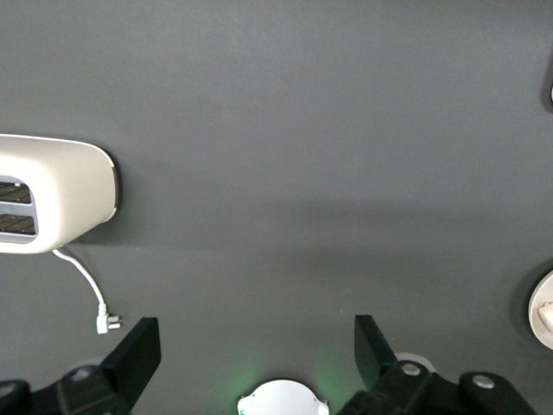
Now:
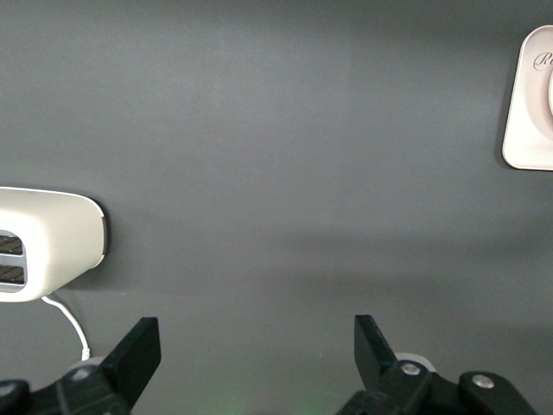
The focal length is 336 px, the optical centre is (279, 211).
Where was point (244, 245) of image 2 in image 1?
[264, 197]
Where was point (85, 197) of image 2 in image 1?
[94, 146]
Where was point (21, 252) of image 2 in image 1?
[29, 200]
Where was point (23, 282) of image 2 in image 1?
[34, 233]
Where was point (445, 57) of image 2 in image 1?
out of view
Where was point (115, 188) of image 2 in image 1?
[125, 136]
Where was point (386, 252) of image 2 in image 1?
[414, 206]
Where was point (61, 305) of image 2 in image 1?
[74, 260]
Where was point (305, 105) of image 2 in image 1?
[333, 41]
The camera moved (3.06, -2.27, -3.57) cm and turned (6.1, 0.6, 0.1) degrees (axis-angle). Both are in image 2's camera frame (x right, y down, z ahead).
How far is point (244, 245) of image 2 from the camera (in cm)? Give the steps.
Same point in image 1: (264, 197)
Lens distortion: small
With the camera's turn undone = (264, 197) rotated by (-6.1, -0.6, -0.1) degrees = (260, 233)
Disparity in x = 260 - 244 = 16 px
Pixels from centre = 260 - 279 = -19 px
Depth = (focal length × move right - pixels from centre × move ahead) / disparity = (336 × 3.06 - (-19) × (-3.57)) / 16 = (1028.16 - 67.83) / 16 = 960.33 / 16 = 60.0 cm
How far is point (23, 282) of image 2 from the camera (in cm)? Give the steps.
Same point in image 1: (34, 233)
Lens distortion: small
With the camera's turn undone = (34, 233) rotated by (-6.1, -0.6, -0.1) degrees = (25, 270)
Disparity in y = 270 - 282 = -12 px
Pixels from centre = 270 - 211 = 59 px
Depth = (focal length × move down - pixels from centre × move ahead) / disparity = (336 × (-2.27) - 59 × (-3.57)) / (-12) = (-762.72 - (-210.63)) / (-12) = -552.09 / (-12) = 46.0 cm
